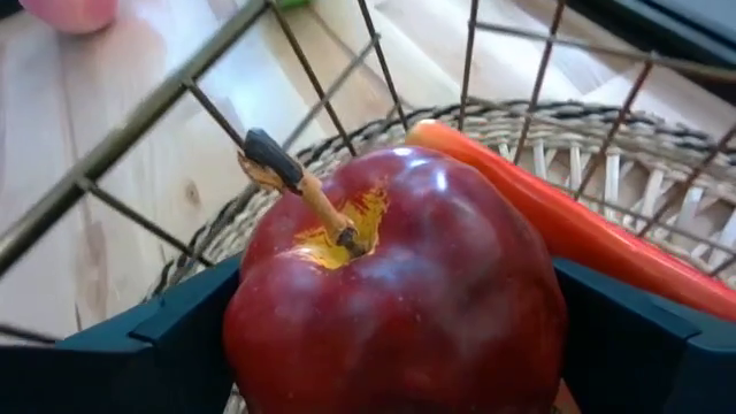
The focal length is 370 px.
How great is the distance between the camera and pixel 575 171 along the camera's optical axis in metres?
0.188

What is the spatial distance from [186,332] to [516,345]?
2.37 inches

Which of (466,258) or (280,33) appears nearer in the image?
(466,258)

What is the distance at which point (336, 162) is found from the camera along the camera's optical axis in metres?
0.217

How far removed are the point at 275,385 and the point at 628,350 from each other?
66 millimetres

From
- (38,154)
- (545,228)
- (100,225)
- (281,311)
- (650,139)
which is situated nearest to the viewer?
(281,311)

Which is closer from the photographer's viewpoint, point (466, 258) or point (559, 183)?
point (466, 258)

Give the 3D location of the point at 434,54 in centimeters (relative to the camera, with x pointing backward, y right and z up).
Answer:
(-25.9, 4.7, 10.6)

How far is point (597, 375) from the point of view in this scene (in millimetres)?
78

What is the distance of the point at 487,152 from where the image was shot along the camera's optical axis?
0.120 meters

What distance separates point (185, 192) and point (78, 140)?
124 mm

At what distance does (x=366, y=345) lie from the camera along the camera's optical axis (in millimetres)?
61

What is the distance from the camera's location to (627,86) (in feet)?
0.703

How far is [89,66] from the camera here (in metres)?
0.337

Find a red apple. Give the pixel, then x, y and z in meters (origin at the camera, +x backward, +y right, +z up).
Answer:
(391, 300), at (-0.063, 0.004, -0.016)

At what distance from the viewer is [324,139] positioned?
9.12 inches

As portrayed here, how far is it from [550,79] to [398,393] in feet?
0.742

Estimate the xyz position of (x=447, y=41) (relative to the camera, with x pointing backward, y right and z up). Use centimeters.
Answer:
(-26.2, 5.7, 11.6)
